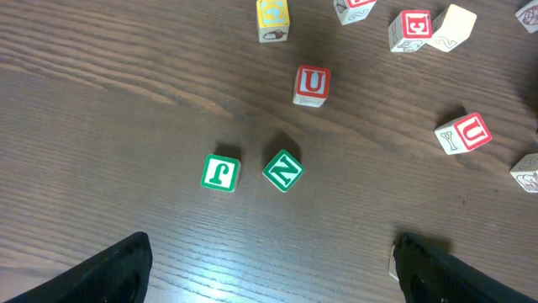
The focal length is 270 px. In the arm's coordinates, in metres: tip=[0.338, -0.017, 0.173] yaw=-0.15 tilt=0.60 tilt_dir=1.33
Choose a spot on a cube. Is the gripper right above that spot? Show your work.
Cube: pixel (282, 171)
Spot straight below the gripper: (258, 210)
Offset right in the picture: about 0.020 m
Offset up in the picture: about 0.038 m
Picture right, in the arm's axes = (cos(yaw), sin(yaw)) = (cos(-0.15), sin(-0.15)) = (0.989, -0.149)
Picture up, in the arm's axes = (-sin(yaw), cos(yaw)) = (0.149, 0.989)
Move = offset right * picture right + offset up * picture up = 0.020 * (0.989, -0.149) + 0.038 * (0.149, 0.989) = (0.025, 0.035) m
Target = tip + move = (0.338, -0.017) + (0.025, 0.035) = (0.363, 0.018) m
Distance to move = sqrt(0.025^2 + 0.035^2) = 0.043 m
Lined up (within 0.02 m)? 0.043 >= 0.02, so no
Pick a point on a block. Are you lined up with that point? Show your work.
Block: pixel (464, 134)
Spot straight below the gripper: (258, 210)
Offset right in the picture: about 0.196 m
Offset up in the picture: about 0.076 m
Picture right, in the arm's axes = (cos(yaw), sin(yaw)) = (cos(-0.15), sin(-0.15)) = (0.989, -0.149)
Picture up, in the arm's axes = (-sin(yaw), cos(yaw)) = (0.149, 0.989)
Move = offset right * picture right + offset up * picture up = 0.196 * (0.989, -0.149) + 0.076 * (0.149, 0.989) = (0.205, 0.046) m
Target = tip + move = (0.338, -0.017) + (0.205, 0.046) = (0.543, 0.029) m
Distance to move = sqrt(0.205^2 + 0.046^2) = 0.210 m
Lined up (within 0.02 m)? 0.210 >= 0.02, so no
